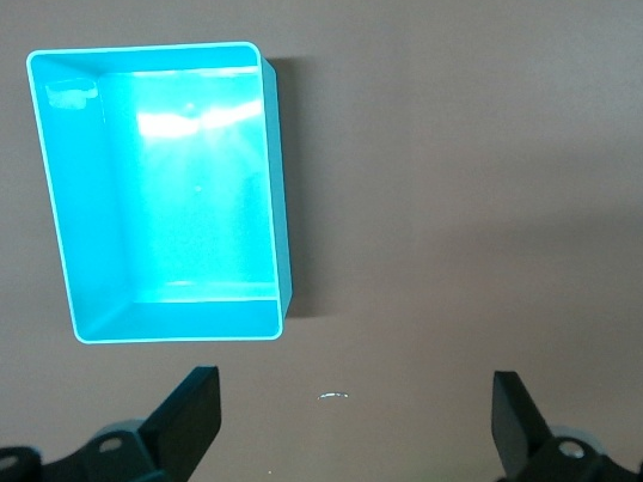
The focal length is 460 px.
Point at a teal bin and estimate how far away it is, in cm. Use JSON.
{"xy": [160, 141], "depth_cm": 58.4}
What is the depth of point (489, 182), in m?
0.591
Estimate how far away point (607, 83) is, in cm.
56.6
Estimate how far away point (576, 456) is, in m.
0.102
